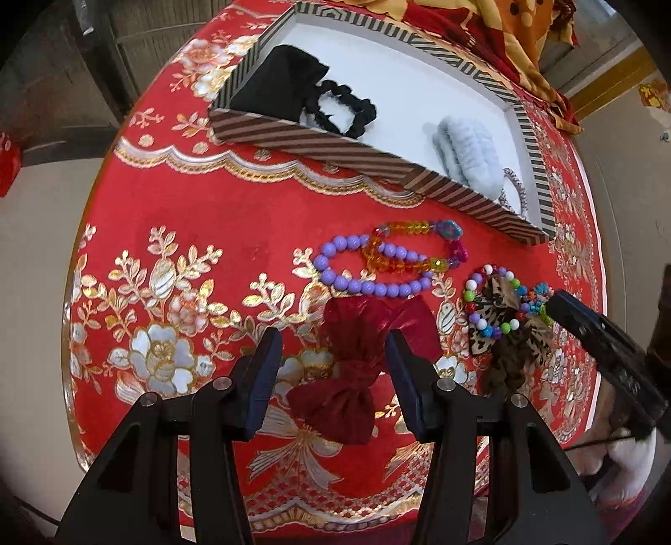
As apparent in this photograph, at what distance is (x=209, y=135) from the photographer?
16.3cm

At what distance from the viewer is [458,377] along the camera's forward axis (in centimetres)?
18.2

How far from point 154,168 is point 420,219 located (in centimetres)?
21.1

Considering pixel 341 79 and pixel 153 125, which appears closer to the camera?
pixel 153 125

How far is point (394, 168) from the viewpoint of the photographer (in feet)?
0.546

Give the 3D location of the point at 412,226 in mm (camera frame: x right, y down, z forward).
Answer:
(59, -35, 183)

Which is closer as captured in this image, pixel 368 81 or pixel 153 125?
pixel 153 125

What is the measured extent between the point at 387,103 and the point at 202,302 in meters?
0.234

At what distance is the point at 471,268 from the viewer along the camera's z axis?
7.84 inches

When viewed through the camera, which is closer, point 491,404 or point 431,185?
point 491,404

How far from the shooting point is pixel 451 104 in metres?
0.230

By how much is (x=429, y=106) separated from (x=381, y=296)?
0.694 feet

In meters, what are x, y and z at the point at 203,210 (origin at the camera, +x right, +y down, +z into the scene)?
(-0.087, -0.044, 0.156)

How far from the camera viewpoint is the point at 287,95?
15.2 cm

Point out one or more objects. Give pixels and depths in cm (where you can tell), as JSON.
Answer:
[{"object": "striped tray", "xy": [336, 142], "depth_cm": 15.2}, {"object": "orange bead bracelet", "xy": [415, 247]}, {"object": "dark red bow", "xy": [361, 364], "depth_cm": 14.7}, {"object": "purple bead bracelet", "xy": [368, 273]}]

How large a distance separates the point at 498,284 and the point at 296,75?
9.45 inches

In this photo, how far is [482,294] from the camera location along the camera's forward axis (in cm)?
19.8

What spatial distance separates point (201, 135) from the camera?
16.2cm
